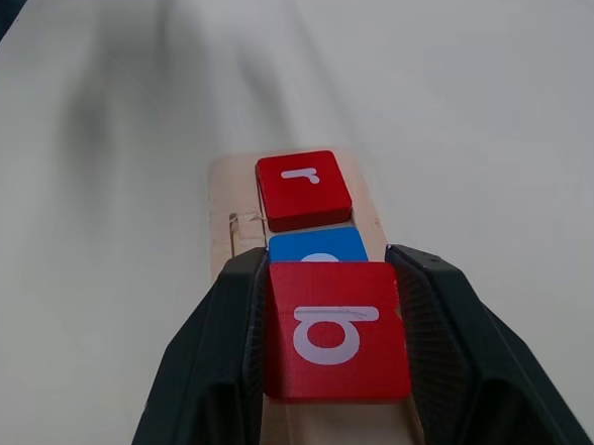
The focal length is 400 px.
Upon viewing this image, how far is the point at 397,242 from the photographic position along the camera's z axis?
14.0 cm

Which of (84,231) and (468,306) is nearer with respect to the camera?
(468,306)

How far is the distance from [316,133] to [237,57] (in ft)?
0.259

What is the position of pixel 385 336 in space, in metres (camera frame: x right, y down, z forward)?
(0.020, 0.025, 0.088)

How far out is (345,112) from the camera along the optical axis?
0.189 m

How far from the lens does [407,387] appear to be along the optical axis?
0.277 ft

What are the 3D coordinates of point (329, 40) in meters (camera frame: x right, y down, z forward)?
(0.019, -0.105, 0.230)

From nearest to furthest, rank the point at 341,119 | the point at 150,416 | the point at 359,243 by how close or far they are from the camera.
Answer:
1. the point at 150,416
2. the point at 359,243
3. the point at 341,119

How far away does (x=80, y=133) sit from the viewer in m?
0.177

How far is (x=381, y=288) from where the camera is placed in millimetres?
94

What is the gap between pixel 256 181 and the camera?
0.151 meters

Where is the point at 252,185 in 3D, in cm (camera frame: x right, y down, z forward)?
(-1.7, -1.4, 15.0)

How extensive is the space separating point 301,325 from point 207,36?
0.204m

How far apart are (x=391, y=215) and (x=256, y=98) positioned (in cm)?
9.4

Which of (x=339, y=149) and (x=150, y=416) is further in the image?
(x=339, y=149)

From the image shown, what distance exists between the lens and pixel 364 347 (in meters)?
0.087

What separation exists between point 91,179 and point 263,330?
0.377 feet

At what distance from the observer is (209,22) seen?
0.244m

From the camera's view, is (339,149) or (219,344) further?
(339,149)

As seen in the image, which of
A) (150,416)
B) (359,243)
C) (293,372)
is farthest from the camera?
(359,243)

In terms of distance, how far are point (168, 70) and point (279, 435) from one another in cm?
18.7

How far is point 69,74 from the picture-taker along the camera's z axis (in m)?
0.207

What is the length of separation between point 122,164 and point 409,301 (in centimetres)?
13.2
